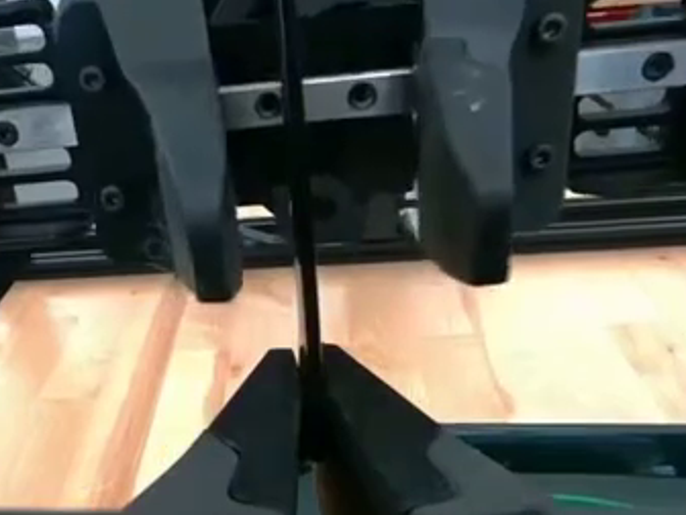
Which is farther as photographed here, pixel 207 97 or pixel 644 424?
pixel 644 424

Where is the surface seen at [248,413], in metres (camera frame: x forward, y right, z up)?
(0.077, -0.011, -0.019)

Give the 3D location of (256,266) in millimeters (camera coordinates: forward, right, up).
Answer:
(614, -83, -9)

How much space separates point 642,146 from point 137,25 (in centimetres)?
11.3

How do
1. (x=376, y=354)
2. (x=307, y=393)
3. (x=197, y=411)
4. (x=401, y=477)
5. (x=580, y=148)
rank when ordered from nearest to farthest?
(x=401, y=477)
(x=307, y=393)
(x=580, y=148)
(x=197, y=411)
(x=376, y=354)

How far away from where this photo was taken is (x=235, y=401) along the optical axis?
0.267 ft

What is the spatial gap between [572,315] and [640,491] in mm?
174

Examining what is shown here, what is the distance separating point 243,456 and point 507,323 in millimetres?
477

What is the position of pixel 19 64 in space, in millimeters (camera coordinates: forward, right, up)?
(135, -71, 43)

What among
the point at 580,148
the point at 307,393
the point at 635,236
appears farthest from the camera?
the point at 635,236

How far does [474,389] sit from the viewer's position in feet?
1.503

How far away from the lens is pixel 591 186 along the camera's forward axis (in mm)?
153

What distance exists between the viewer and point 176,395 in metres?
0.456

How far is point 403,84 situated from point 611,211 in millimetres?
556

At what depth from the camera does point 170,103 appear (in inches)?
4.34

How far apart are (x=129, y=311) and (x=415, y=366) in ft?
0.812

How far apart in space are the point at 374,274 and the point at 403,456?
0.527 meters

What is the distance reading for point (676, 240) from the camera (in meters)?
0.619

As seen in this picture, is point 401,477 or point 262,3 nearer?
point 401,477

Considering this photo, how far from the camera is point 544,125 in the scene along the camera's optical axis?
0.134 m

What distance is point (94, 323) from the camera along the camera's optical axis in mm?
539

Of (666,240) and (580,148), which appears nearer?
(580,148)

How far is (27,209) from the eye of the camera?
14.6 centimetres
